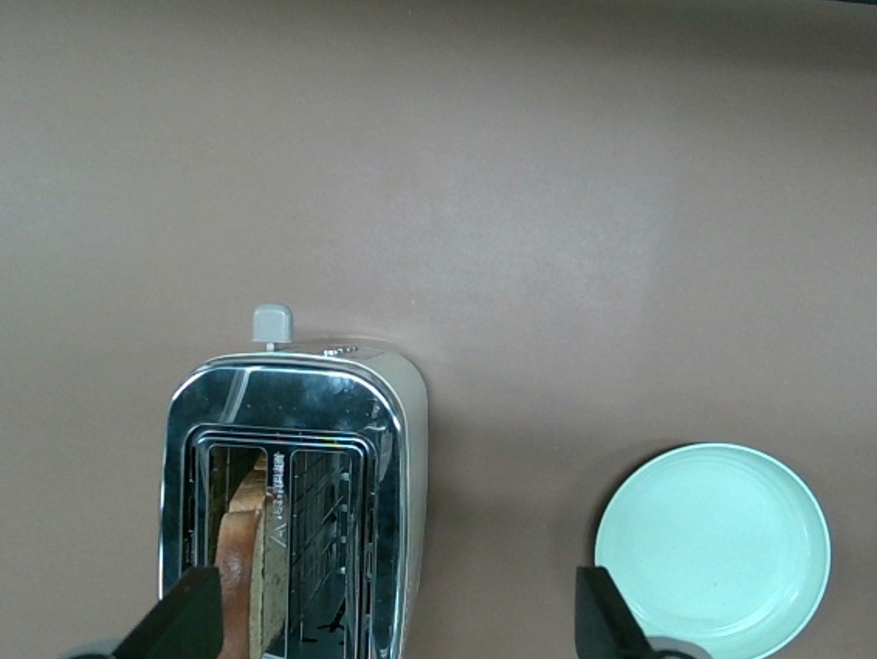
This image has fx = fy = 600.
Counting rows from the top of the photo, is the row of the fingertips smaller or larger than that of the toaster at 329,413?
larger
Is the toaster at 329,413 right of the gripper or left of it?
left
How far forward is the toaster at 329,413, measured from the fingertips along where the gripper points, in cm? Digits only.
19.4
